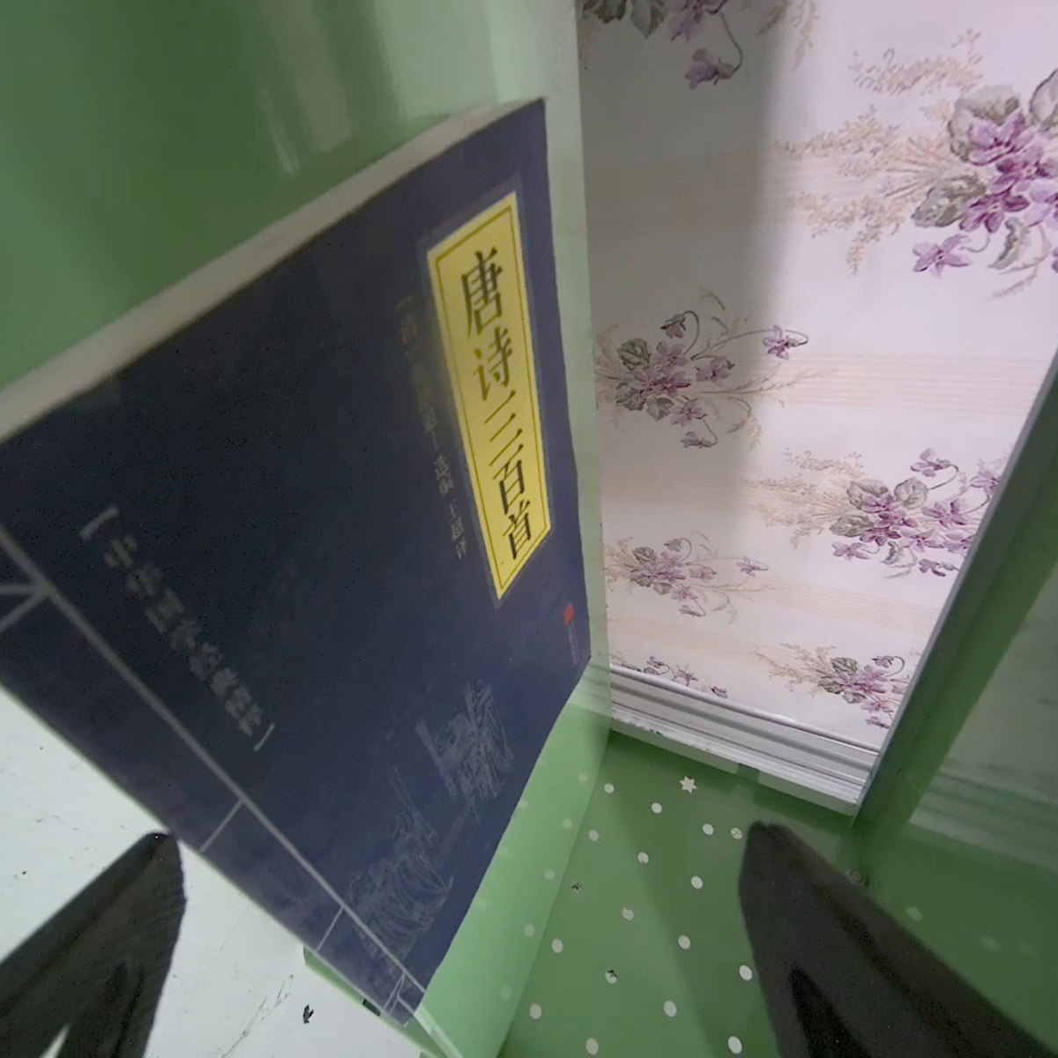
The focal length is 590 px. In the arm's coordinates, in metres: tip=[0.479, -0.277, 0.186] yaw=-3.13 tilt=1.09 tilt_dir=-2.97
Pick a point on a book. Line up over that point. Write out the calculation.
Book: at (241, 538)
Going straight down, the gripper lands at: (300, 779)
Offset right in the image: about -0.007 m
Offset up in the image: about 0.048 m
Image right, in the arm's axes = (cos(yaw), sin(yaw)) = (cos(-3.13), sin(-3.13)) = (-1.000, -0.012)
Image up, in the arm's axes = (-sin(yaw), cos(yaw)) = (0.012, -1.000)
Move = offset right * image right + offset up * image up = -0.007 * (-1.000, -0.012) + 0.048 * (0.012, -1.000) = (0.008, -0.048) m
Target = tip + move = (0.479, -0.277) + (0.008, -0.048) = (0.487, -0.325) m
Length of the move = sqrt(0.008^2 + (-0.048)^2) = 0.049 m
Lined up before the move (within 0.02 m)? 0.049 >= 0.02, so no
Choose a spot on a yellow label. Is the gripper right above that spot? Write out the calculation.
Yellow label: at (475, 262)
Going straight down, the gripper lands at: (300, 779)
Offset right in the image: about 0.053 m
Offset up in the image: about 0.086 m
Image right, in the arm's axes = (cos(yaw), sin(yaw)) = (cos(-3.13), sin(-3.13)) = (-1.000, -0.012)
Image up, in the arm's axes = (-sin(yaw), cos(yaw)) = (0.012, -1.000)
Move = offset right * image right + offset up * image up = 0.053 * (-1.000, -0.012) + 0.086 * (0.012, -1.000) = (-0.052, -0.087) m
Target = tip + move = (0.479, -0.277) + (-0.052, -0.087) = (0.427, -0.364) m
Length of the move = sqrt((-0.052)^2 + (-0.087)^2) = 0.101 m
Lined up (within 0.02 m)? 0.101 >= 0.02, so no
